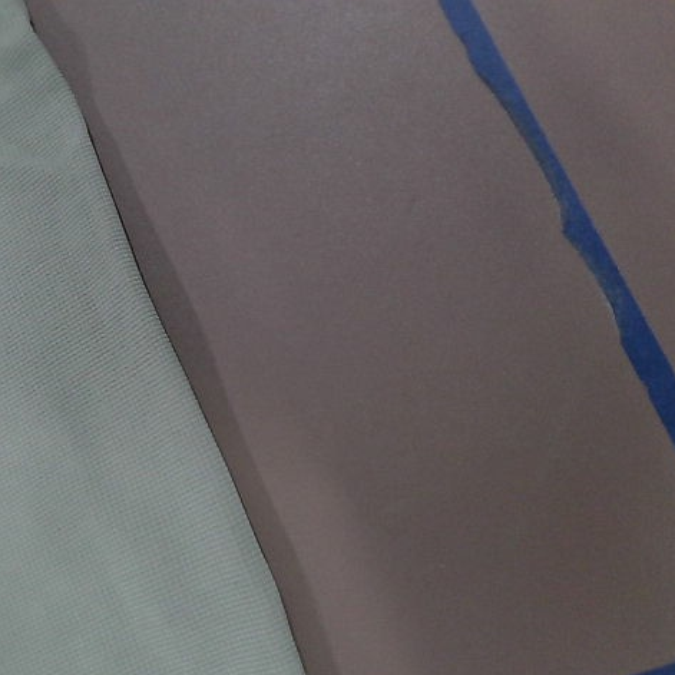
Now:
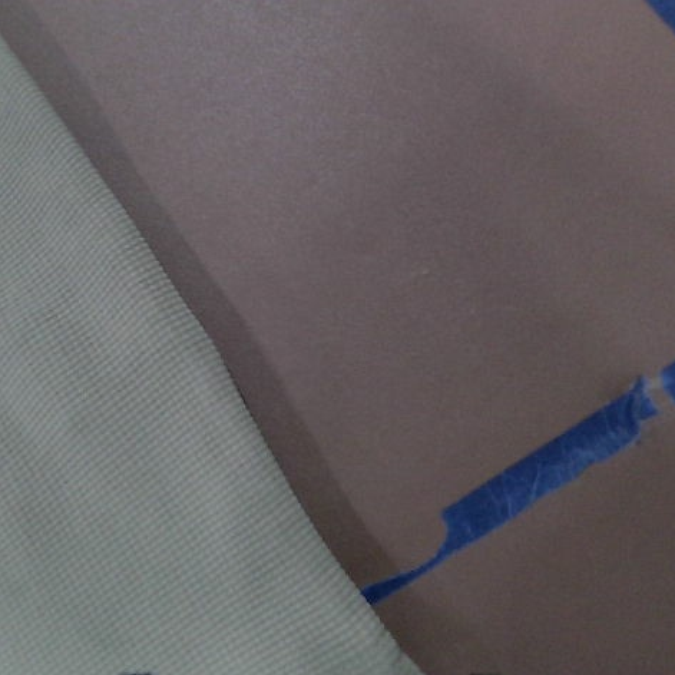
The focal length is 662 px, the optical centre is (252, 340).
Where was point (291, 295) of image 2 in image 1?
[339, 559]
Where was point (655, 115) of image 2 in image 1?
[637, 497]
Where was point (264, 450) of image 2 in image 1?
[301, 674]
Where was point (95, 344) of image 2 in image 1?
[188, 559]
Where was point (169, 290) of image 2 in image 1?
[250, 535]
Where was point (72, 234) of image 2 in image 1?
[182, 469]
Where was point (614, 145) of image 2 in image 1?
[601, 512]
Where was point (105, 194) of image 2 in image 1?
[212, 445]
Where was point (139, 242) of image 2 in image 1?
[232, 492]
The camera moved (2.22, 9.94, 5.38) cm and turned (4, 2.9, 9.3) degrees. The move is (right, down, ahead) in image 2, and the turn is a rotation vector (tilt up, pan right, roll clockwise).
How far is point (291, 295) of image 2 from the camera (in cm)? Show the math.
Match in image 1: (339, 559)
Lens distortion: small
Corrected for the turn = (339, 559) rotated by (-4, -2.9, -9.3) degrees = (346, 595)
Parallax in y = 595 − 295 = 300 px
Pixels from centre = 595 − 340 = 255 px
Depth = (focal length × move down − pixels from centre × move ahead) ÷ parallax = (662 × 9.94 − 255 × 5.38) ÷ 300 = (6580.28 − 1371.9) ÷ 300 = 5208.38 ÷ 300 = 17.4 cm
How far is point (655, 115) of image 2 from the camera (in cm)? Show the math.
Match in image 1: (637, 497)
Lens distortion: small
Corrected for the turn = (637, 497) rotated by (-4, -2.9, -9.3) degrees = (623, 480)
Parallax in y = 480 − 115 = 365 px
Pixels from centre = 480 − 340 = 140 px
Depth = (focal length × move down − pixels from centre × move ahead) ÷ parallax = (662 × 9.94 − 140 × 5.38) ÷ 365 = (6580.28 − 753.2) ÷ 365 = 5827.08 ÷ 365 = 16.0 cm
